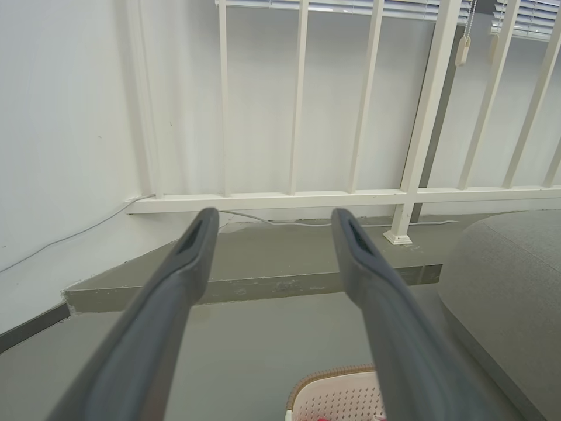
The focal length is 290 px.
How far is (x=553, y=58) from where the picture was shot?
0.818 m

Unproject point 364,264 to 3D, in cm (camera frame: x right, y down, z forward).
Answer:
(2.4, 1.5, 8.3)

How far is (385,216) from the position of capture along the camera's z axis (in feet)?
3.778

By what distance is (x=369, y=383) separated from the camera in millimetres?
505

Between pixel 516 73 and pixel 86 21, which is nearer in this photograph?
pixel 86 21

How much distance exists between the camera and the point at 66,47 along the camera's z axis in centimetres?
52.6

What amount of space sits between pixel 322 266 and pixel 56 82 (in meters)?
0.776

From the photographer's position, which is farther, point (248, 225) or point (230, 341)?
point (248, 225)

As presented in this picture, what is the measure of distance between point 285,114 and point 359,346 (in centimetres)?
72.8

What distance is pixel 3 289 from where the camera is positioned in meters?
0.560

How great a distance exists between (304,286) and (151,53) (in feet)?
2.393

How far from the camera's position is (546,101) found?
947 millimetres

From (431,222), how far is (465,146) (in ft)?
1.022

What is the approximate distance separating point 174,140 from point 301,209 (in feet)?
1.718

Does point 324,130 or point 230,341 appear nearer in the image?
point 230,341

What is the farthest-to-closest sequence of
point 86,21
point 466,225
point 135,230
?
1. point 466,225
2. point 135,230
3. point 86,21

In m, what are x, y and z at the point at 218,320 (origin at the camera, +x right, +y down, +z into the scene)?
(-0.158, 0.280, 0.726)

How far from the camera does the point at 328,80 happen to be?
960 millimetres

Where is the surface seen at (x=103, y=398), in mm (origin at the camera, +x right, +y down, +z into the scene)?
(-32, 35, 50)

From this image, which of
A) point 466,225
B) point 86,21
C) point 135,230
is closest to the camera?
point 86,21

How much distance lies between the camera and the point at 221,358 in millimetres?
631

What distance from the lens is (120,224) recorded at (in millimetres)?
748

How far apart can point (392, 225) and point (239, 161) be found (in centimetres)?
57.7
